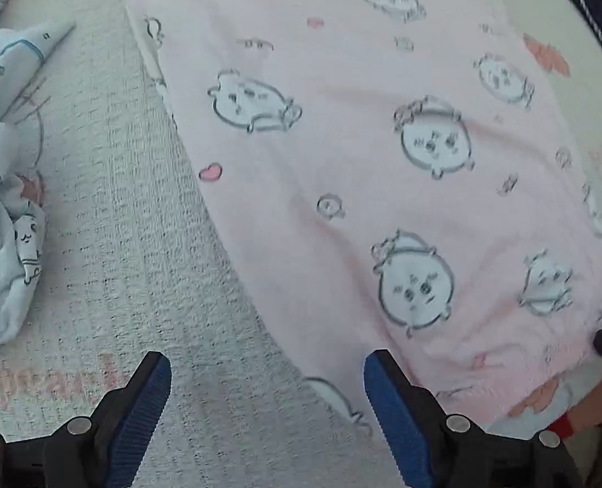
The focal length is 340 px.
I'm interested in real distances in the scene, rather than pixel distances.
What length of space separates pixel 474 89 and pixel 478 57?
0.04 m

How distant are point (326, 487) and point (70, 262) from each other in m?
0.18

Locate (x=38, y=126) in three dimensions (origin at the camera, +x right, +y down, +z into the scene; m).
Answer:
(-0.171, -0.083, 0.168)

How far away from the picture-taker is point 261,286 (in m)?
0.15

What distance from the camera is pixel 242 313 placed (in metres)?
0.16

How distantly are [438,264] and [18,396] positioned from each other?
25.1 centimetres

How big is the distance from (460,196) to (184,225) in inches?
5.96

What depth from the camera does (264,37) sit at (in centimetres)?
18.6

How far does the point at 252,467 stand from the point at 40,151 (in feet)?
0.74

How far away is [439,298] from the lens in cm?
16.6

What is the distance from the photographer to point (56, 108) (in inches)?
6.77

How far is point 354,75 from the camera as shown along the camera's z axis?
19.1 cm

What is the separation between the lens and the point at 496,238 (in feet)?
0.57

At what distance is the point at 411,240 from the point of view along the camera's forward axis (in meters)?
0.17

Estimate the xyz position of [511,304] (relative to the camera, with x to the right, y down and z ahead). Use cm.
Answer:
(12.1, 3.2, 16.7)

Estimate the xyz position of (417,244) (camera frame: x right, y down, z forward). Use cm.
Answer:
(6.0, 0.0, 17.1)

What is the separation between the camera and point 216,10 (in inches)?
7.39

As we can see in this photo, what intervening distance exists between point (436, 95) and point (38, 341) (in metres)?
0.28
